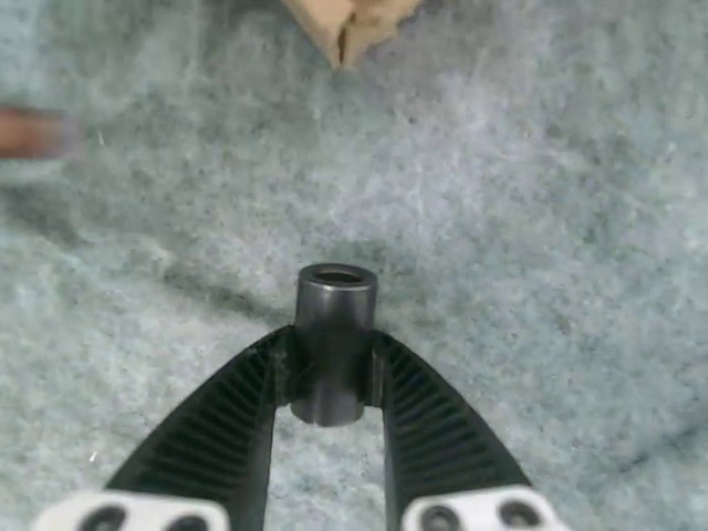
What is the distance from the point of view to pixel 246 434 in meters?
0.090

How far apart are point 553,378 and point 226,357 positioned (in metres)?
0.088

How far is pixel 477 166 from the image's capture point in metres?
0.124

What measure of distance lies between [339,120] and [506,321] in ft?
0.222

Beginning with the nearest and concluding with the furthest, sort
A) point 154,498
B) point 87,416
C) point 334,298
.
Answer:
1. point 154,498
2. point 334,298
3. point 87,416

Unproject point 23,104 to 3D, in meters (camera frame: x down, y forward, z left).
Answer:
(-0.037, 0.115, 0.079)

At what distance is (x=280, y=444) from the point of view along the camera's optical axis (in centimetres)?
13.6

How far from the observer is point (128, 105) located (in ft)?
0.382

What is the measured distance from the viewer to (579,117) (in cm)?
12.3

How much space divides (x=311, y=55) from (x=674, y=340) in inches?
4.74

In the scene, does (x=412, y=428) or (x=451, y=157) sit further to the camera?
(x=451, y=157)

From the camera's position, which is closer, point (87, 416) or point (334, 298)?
point (334, 298)

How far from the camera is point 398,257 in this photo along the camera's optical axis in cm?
12.8

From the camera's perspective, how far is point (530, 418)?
0.139m

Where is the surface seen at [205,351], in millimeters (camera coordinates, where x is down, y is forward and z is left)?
(22, 129, 41)

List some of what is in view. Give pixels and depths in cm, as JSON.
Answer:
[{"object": "box", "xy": [349, 24], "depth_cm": 7.9}, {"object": "grey counter", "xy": [553, 221], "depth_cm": 12.8}, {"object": "sleeve", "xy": [334, 315], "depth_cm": 11.1}]

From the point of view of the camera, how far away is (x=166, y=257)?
0.124 metres

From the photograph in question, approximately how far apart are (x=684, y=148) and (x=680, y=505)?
0.337 ft
